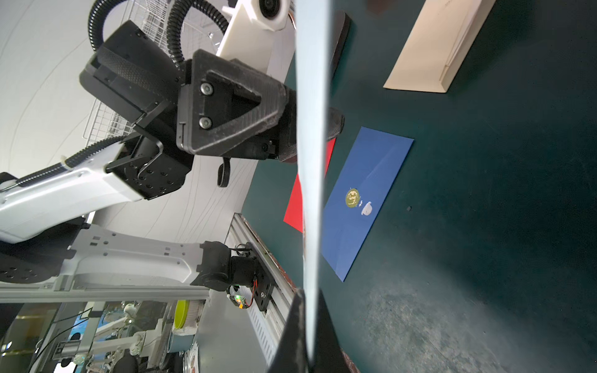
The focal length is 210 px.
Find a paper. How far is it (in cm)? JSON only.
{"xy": [378, 153], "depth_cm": 32.6}
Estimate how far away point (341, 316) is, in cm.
29.8
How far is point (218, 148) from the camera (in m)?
0.14
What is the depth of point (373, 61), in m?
0.40
